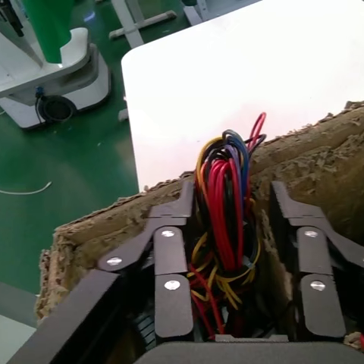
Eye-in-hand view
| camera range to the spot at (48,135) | 2.2 m |
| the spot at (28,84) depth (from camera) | 1.9 m |
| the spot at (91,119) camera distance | 2.1 m |
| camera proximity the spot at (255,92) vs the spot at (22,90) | The spot at (255,92) |
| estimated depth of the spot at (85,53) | 1.9 m |
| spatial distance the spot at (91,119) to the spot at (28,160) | 0.5 m |
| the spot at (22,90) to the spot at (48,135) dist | 0.3 m |
